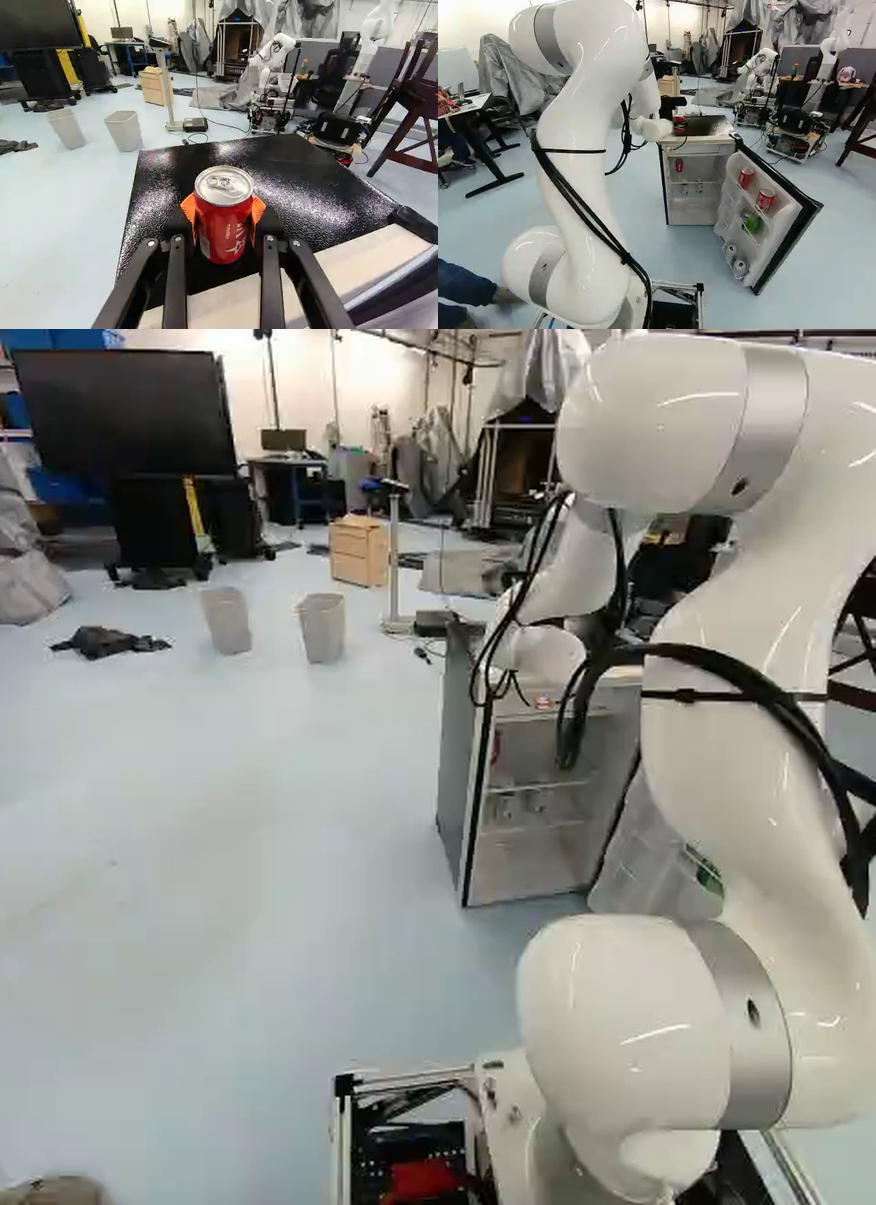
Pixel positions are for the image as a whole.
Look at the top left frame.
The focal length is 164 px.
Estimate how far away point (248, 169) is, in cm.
36.2
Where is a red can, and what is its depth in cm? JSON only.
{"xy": [223, 230], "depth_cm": 16.6}
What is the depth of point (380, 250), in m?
0.224
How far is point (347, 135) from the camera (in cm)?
131.2
